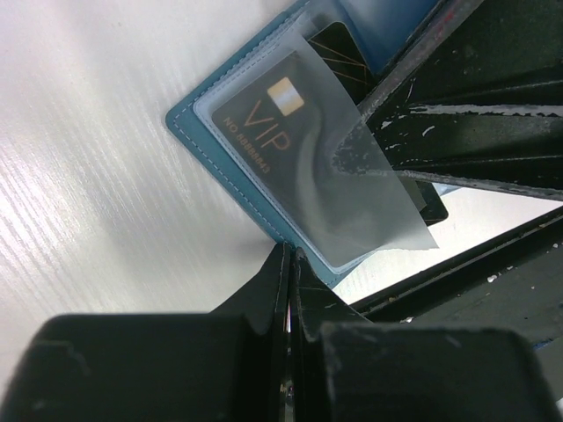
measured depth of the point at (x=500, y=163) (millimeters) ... 96
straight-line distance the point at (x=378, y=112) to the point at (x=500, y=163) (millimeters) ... 37
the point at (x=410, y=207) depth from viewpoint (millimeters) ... 143
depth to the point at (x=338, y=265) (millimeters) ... 155
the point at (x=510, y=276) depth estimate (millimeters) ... 193
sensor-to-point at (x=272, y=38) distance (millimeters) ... 125
